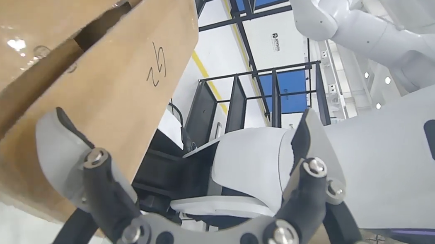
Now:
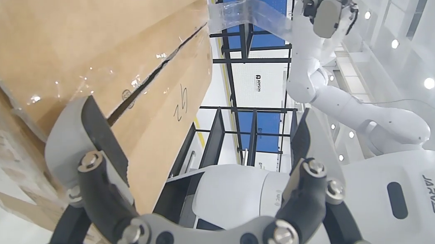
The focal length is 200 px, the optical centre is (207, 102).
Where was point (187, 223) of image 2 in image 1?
[215, 191]
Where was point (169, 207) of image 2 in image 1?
[196, 179]
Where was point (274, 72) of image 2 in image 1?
[292, 27]
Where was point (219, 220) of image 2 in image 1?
[241, 186]
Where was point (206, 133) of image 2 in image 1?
[228, 103]
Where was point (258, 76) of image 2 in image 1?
[275, 35]
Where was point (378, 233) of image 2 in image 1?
[416, 180]
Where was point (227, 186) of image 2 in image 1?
[243, 150]
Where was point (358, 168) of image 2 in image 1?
[388, 111]
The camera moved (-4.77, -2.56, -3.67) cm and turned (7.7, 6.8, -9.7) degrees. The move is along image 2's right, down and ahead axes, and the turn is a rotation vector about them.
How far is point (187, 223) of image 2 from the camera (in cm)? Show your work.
In image 1: (215, 191)
Lens distortion: small
Corrected for the turn = (215, 191) rotated by (-7.7, -6.8, 9.7) degrees = (172, 224)
Shift in x = 172 - 187 = -15 px
Pixels from centre = 172 - 207 = -35 px
Depth = (focal length · move right - pixels from centre · move ahead) / shift = (200 · (-4.77) - (-35) · (-3.67)) / (-15) = (-954 - 128.45) / (-15) = -1082.45 / (-15) = 72.2 cm
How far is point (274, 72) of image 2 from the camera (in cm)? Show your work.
In image 1: (292, 27)
Lens distortion: small
Corrected for the turn = (292, 27) rotated by (-7.7, -6.8, 9.7) degrees = (271, 71)
Shift in x = 271 - 274 = -3 px, too small to triangulate
Estimated depth ≈ 330.7 cm
